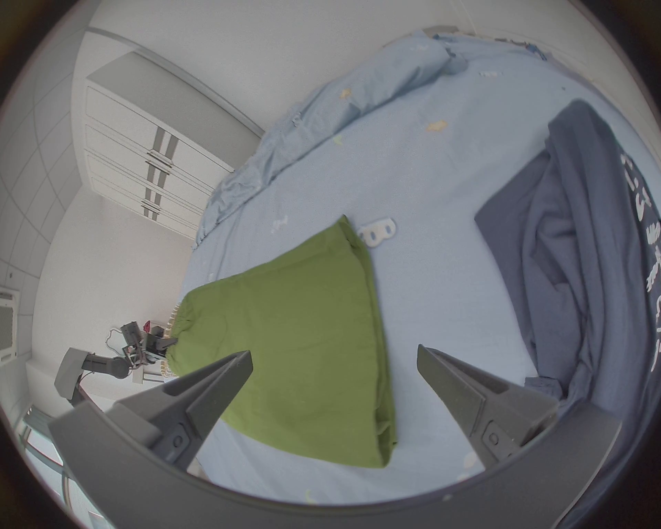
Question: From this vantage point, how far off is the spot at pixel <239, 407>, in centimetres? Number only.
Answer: 20.7

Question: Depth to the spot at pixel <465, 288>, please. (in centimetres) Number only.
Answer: 12.7

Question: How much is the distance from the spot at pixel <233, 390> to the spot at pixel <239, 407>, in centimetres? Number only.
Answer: 22.8

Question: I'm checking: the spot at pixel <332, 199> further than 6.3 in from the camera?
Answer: Yes

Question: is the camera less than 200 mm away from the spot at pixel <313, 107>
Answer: No

